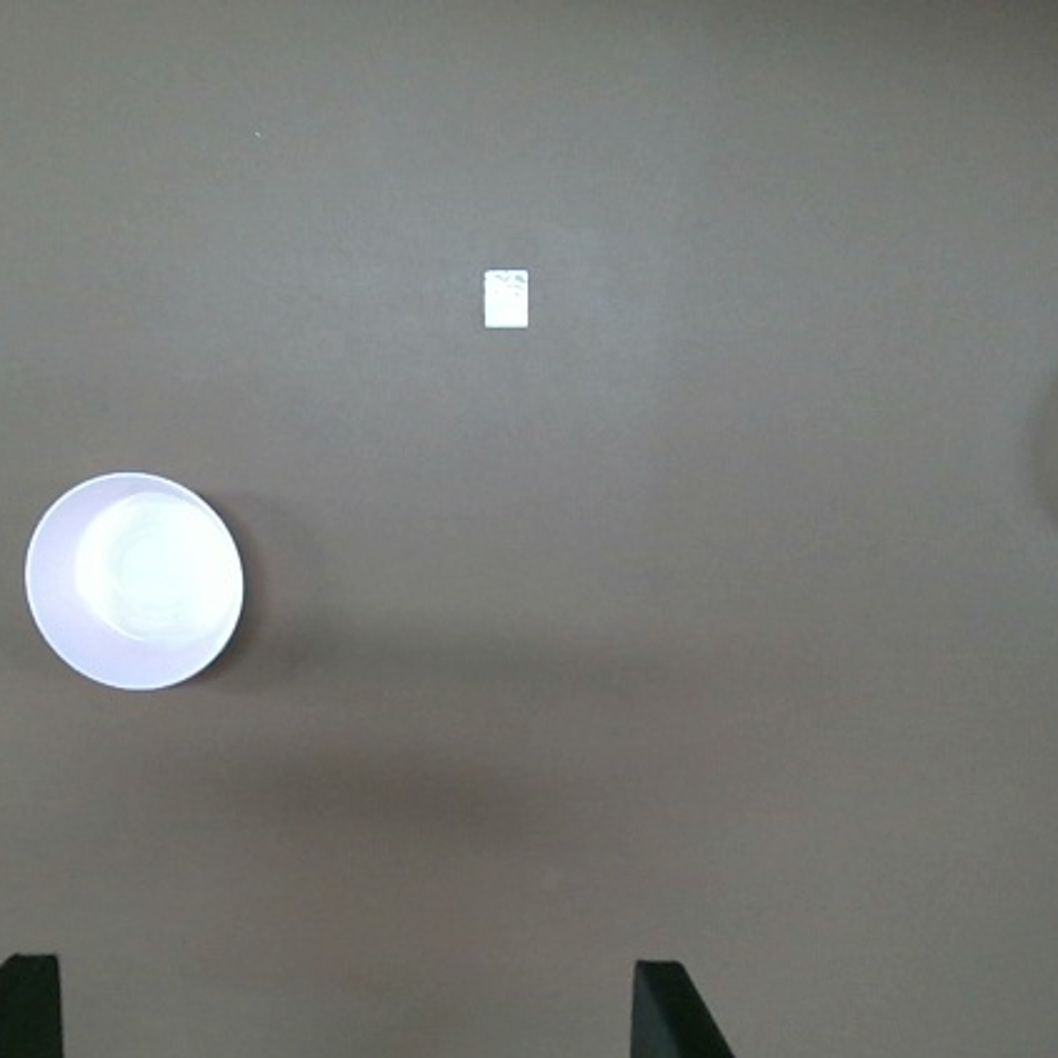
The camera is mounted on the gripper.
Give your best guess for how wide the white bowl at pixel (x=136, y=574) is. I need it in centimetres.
Best guess: 11.8 cm.

